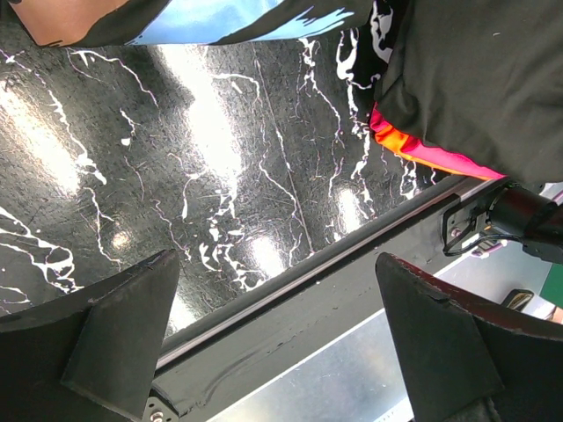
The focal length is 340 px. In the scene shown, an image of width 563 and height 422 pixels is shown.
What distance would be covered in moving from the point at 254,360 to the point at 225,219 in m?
0.208

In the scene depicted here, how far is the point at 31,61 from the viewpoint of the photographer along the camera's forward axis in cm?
20.3

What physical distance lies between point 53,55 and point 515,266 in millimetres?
738

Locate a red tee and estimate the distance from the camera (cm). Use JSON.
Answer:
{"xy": [457, 163], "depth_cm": 35.1}

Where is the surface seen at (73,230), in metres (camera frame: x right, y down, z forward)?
(-0.160, 0.013, 0.259)

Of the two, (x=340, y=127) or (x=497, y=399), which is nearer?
(x=497, y=399)

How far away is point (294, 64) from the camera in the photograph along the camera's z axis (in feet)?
0.897

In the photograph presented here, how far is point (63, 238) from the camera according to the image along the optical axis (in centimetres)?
25.9

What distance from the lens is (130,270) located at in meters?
0.114

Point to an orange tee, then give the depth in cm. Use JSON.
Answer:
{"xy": [393, 140], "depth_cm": 33.2}

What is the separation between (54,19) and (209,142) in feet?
0.407

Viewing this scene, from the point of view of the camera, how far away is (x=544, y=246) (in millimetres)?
399

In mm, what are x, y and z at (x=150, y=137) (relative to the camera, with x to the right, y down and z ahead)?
(-98, -57, 252)

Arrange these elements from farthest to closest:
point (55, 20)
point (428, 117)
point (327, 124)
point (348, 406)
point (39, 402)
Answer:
point (348, 406) → point (327, 124) → point (428, 117) → point (55, 20) → point (39, 402)

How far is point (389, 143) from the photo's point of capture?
1.102 ft

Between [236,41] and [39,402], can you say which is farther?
[236,41]

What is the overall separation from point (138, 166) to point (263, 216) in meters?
0.122

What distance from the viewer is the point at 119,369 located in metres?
0.097

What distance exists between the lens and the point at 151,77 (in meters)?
0.234
